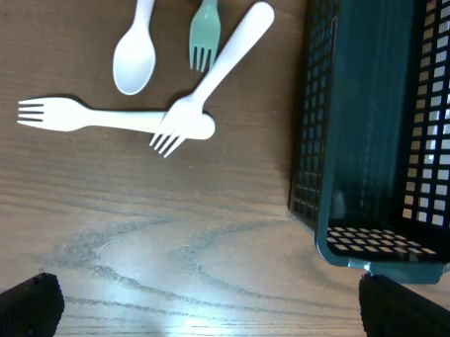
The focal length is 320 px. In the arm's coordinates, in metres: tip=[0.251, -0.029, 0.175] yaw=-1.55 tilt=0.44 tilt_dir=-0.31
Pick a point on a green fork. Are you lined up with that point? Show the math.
Green fork: pixel (206, 21)
Where the gripper would land: (172, 208)
Error right in the image ≈ 0.027 m
Error up in the image ≈ 0.158 m
Image right, in the arm's axes = (cos(yaw), sin(yaw)) = (cos(-1.55), sin(-1.55)) = (0.021, -1.000)
Image up, in the arm's axes = (-sin(yaw), cos(yaw)) = (1.000, 0.021)
Move = error right × image right + error up × image up = 0.027 × (0.021, -1.000) + 0.158 × (1.000, 0.021) = (0.159, -0.024) m
Goal = tip + move = (0.251, -0.029) + (0.159, -0.024) = (0.410, -0.053) m
Distance to move = √(0.159² + (-0.024)²) = 0.161 m
Lined up (within 0.02 m)? 0.161 ≥ 0.02, so no
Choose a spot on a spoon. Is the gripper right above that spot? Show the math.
Spoon: pixel (135, 54)
Where the gripper would land: (172, 208)
Error right in the image ≈ -0.030 m
Error up in the image ≈ 0.127 m
Image right, in the arm's axes = (cos(yaw), sin(yaw)) = (cos(-1.55), sin(-1.55)) = (0.021, -1.000)
Image up, in the arm's axes = (-sin(yaw), cos(yaw)) = (1.000, 0.021)
Move = error right × image right + error up × image up = -0.030 × (0.021, -1.000) + 0.127 × (1.000, 0.021) = (0.126, 0.033) m
Goal = tip + move = (0.251, -0.029) + (0.126, 0.033) = (0.377, 0.004) m
Distance to move = √(0.126² + 0.033²) = 0.130 m
Lined up (within 0.02 m)? 0.130 ≥ 0.02, so no
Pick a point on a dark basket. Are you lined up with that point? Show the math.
Dark basket: pixel (407, 58)
Where the gripper would land: (172, 208)
Error right in the image ≈ 0.218 m
Error up in the image ≈ 0.139 m
Image right, in the arm's axes = (cos(yaw), sin(yaw)) = (cos(-1.55), sin(-1.55)) = (0.021, -1.000)
Image up, in the arm's axes = (-sin(yaw), cos(yaw)) = (1.000, 0.021)
Move = error right × image right + error up × image up = 0.218 × (0.021, -1.000) + 0.139 × (1.000, 0.021) = (0.144, -0.215) m
Goal = tip + move = (0.251, -0.029) + (0.144, -0.215) = (0.395, -0.244) m
Distance to move = √(0.144² + (-0.215)²) = 0.259 m
Lined up (within 0.02 m)? 0.259 ≥ 0.02, so no
